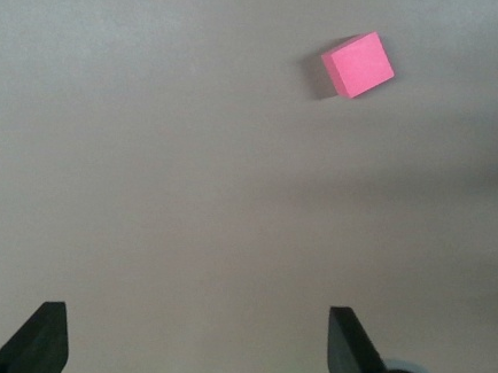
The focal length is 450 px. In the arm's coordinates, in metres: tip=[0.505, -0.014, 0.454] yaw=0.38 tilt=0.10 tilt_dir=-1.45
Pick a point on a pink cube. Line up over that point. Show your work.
Pink cube: pixel (358, 65)
Going straight down, the gripper lands at: (227, 149)
Offset right in the picture ~ 0.161 m
Offset up in the picture ~ 0.108 m
Picture right, in the arm's axes = (cos(yaw), sin(yaw)) = (cos(0.38), sin(0.38)) = (0.929, 0.371)
Picture up, in the arm's axes = (-sin(yaw), cos(yaw)) = (-0.371, 0.929)
Move = offset right * picture right + offset up * picture up = 0.161 * (0.929, 0.371) + 0.108 * (-0.371, 0.929) = (0.110, 0.160) m
New position = tip + move = (0.505, -0.014) + (0.110, 0.160) = (0.615, 0.146) m
Distance to move = sqrt(0.110**2 + 0.160**2) = 0.194 m
Lined up before moving (within 0.02 m)? 0.194 >= 0.02, so no
